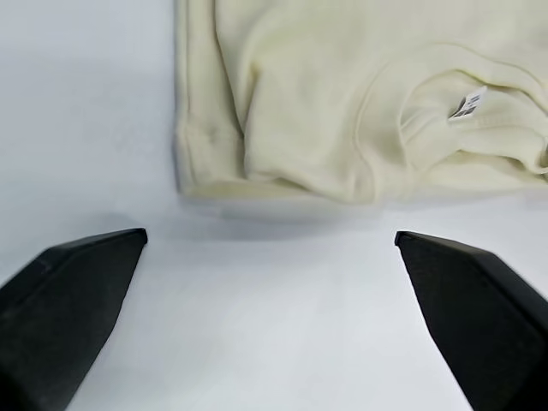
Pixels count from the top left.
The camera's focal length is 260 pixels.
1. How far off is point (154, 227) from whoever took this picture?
0.103 m
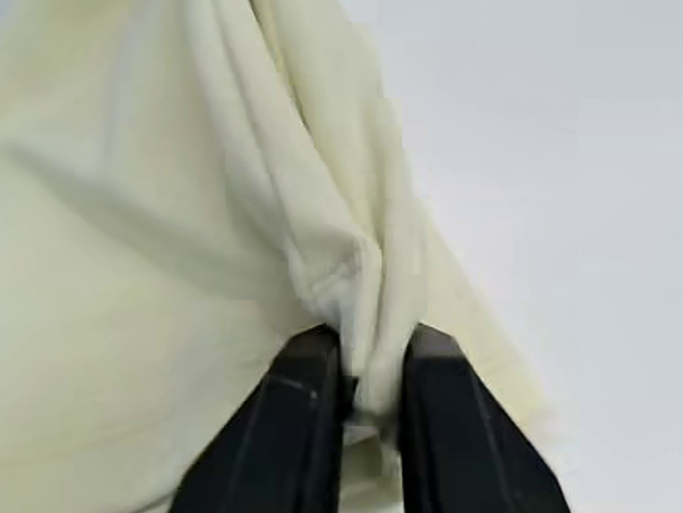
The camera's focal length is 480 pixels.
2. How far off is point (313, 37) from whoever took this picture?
0.112 m
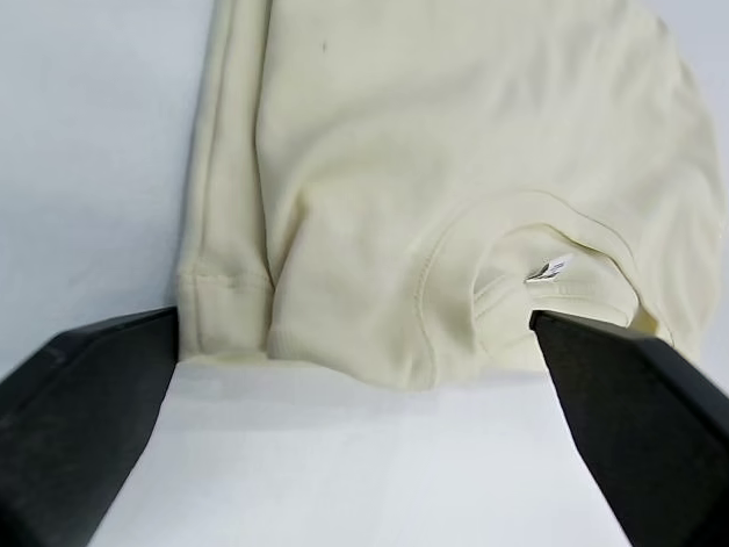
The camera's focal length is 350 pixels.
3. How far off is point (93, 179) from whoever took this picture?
0.091 m
